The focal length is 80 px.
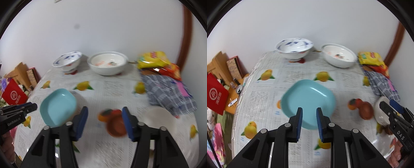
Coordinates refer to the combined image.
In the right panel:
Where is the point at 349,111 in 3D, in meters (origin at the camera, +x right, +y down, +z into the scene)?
(0.145, 0.076, 0.252)

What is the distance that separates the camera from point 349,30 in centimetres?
33.4

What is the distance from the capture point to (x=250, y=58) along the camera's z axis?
45.5 cm

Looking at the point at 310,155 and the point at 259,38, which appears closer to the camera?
the point at 310,155

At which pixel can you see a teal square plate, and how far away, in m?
(309, 99), 0.253 m

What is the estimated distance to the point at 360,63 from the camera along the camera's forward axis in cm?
40.2

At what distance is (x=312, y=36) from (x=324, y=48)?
0.352 feet

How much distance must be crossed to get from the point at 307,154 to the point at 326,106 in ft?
0.52

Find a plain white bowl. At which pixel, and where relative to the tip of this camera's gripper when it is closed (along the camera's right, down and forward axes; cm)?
[339,55], offset (18.6, -24.7, 29.7)

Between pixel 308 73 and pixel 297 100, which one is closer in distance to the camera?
pixel 297 100

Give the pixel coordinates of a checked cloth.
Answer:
[381,84]

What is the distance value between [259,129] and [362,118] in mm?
356

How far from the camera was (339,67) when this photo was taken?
14.80 inches

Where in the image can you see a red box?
[216,94]

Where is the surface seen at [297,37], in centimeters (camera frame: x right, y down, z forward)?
(-6.8, -30.6, 39.0)

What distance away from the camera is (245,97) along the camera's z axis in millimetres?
247

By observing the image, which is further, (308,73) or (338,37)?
(338,37)

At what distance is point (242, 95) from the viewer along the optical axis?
252 mm

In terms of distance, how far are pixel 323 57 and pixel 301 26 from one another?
22.3cm

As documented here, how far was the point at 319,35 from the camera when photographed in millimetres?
382

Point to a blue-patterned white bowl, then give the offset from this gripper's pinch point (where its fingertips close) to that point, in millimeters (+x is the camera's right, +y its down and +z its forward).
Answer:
(294, 48), offset (-84, -270, 275)

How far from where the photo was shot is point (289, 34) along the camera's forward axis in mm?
371
